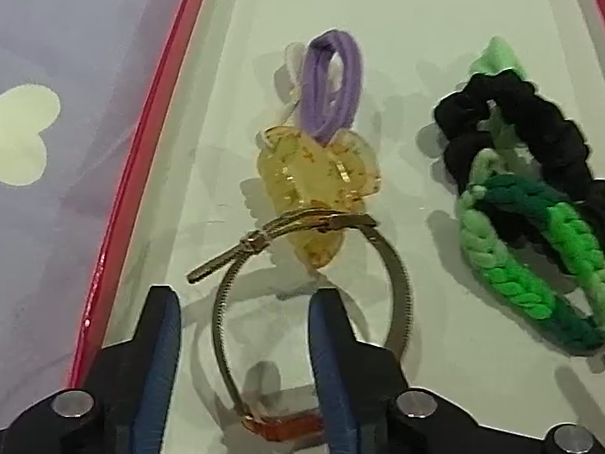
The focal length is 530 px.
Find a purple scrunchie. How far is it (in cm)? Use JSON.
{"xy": [327, 113], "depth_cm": 18.6}
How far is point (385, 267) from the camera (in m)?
0.171
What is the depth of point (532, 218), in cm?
15.6
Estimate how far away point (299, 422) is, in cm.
13.3
